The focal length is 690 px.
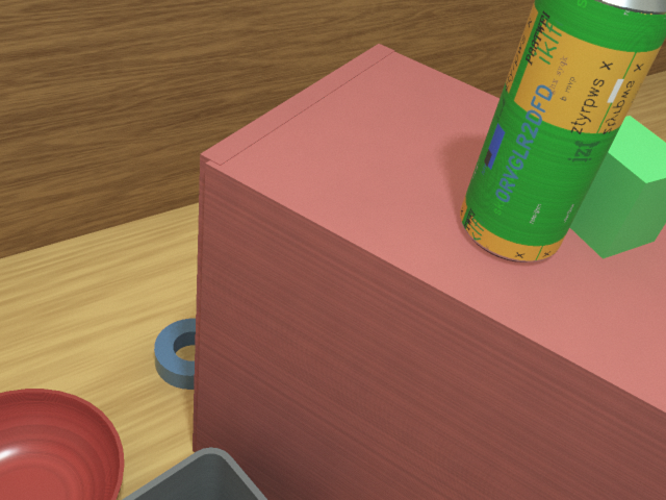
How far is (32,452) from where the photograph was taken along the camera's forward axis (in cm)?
51.8

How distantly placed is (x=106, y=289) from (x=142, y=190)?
111 millimetres

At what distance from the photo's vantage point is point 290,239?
0.344 meters

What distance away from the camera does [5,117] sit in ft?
1.883

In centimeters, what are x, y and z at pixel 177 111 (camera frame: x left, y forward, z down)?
(14.9, 66.7, -13.2)

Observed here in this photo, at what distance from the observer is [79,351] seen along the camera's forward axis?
0.596 m

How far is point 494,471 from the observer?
35.3 centimetres

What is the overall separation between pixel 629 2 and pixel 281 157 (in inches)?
7.29

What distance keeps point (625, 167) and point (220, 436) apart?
33.3 cm

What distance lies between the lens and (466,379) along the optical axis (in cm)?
32.8

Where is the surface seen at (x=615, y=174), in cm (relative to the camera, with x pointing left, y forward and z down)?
(-13.6, 32.3, -3.6)

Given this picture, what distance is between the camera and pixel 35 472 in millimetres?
510

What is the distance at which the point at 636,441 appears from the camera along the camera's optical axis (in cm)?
29.0

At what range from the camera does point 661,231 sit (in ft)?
1.204

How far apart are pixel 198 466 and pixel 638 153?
0.331m

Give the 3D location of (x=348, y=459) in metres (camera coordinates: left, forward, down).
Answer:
(-0.009, 0.422, 0.129)
